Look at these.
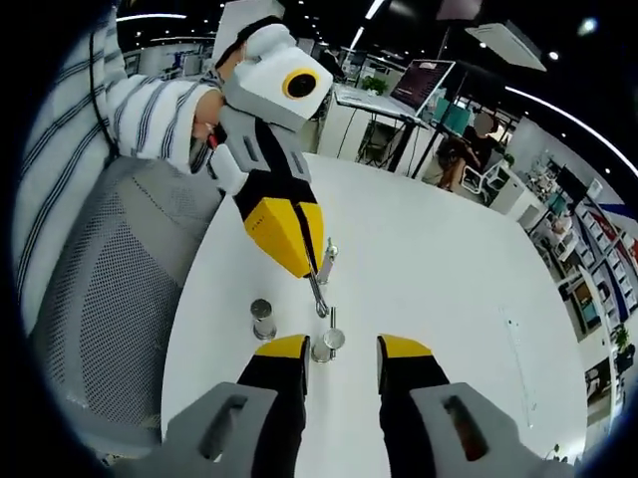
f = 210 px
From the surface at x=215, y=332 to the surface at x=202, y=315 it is 0.03 meters.
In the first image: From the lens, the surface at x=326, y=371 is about 0.20 meters away.
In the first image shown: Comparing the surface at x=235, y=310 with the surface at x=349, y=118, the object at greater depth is the surface at x=349, y=118.
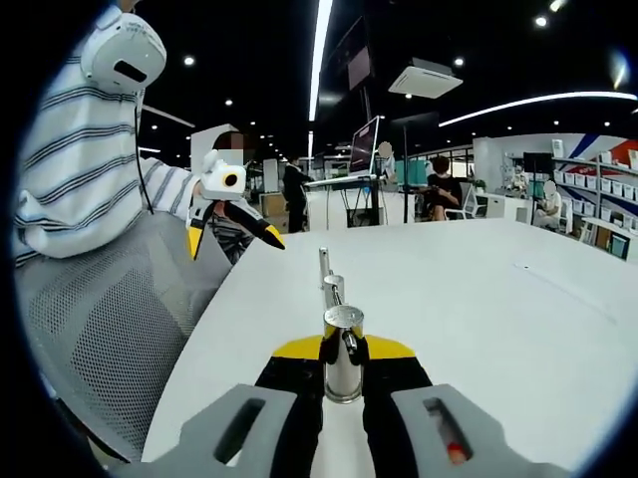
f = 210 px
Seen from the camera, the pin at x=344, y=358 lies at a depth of 0.10 meters.
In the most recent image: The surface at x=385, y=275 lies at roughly 0.35 meters from the camera.
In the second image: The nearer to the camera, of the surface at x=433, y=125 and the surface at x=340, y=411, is the surface at x=340, y=411.
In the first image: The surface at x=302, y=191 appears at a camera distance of 0.14 meters.
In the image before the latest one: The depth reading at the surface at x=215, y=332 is 0.20 meters.
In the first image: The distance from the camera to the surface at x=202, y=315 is 0.21 meters.
